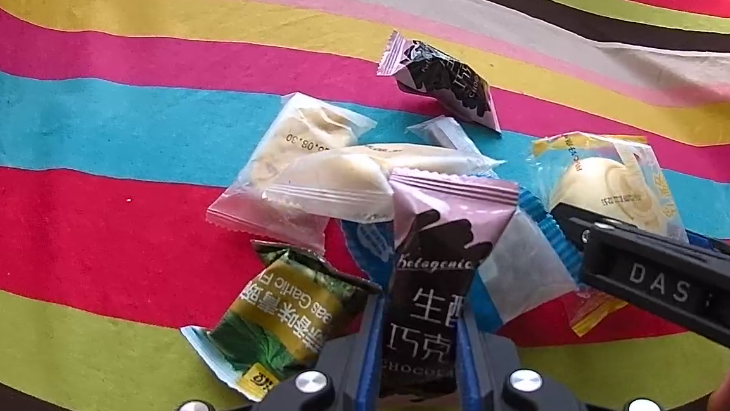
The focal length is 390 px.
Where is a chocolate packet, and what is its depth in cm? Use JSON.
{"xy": [420, 68], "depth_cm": 20.2}
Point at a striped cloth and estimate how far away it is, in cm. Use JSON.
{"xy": [124, 10], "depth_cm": 19.2}
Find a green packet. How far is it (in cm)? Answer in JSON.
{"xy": [300, 302], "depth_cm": 12.4}
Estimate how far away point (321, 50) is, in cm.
23.2
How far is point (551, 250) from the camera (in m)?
0.140
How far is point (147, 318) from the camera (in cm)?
12.5
